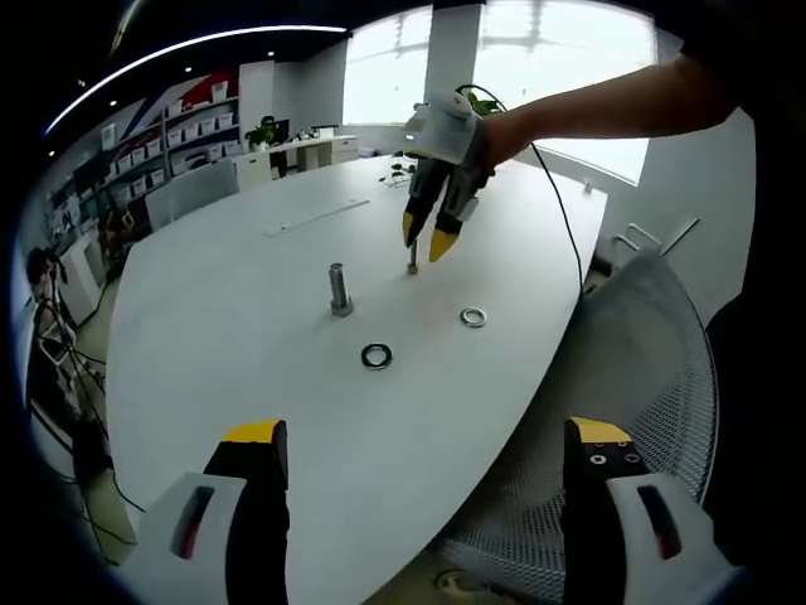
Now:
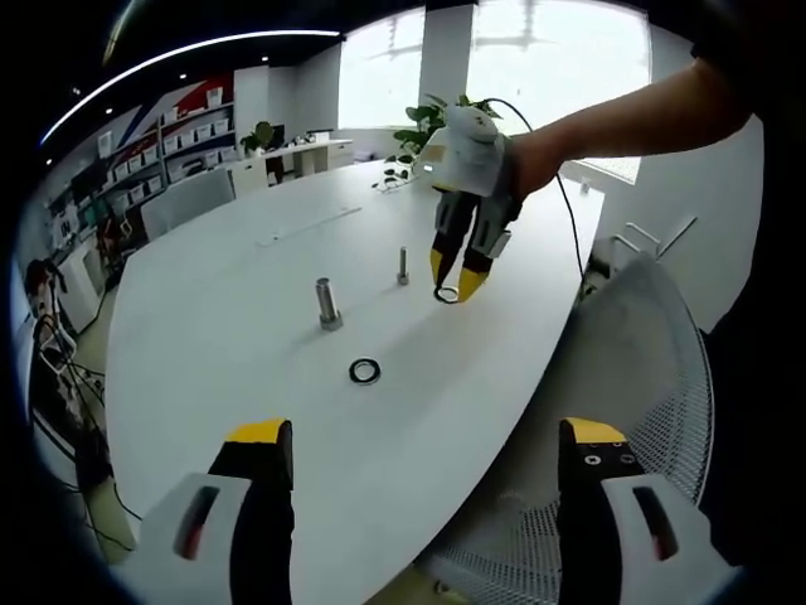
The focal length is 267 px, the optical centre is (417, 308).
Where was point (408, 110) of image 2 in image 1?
[416, 106]
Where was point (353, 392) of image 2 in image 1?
[365, 378]
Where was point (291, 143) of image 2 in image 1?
[295, 137]
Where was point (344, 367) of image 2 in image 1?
[356, 352]
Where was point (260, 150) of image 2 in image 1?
[264, 144]
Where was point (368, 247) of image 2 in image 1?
[376, 239]
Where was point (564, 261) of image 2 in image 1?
[569, 258]
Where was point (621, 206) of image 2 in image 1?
[624, 206]
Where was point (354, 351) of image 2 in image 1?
[366, 337]
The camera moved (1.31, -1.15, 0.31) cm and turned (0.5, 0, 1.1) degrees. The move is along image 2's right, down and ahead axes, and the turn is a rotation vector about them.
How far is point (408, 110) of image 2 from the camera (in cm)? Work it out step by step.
Same point in image 1: (416, 106)
Lens distortion: too large to triangulate
Depth ≈ 77.4 cm
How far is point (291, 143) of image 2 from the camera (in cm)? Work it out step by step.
Same point in image 1: (295, 137)
Lens distortion: too large to triangulate
Depth ≈ 268.0 cm
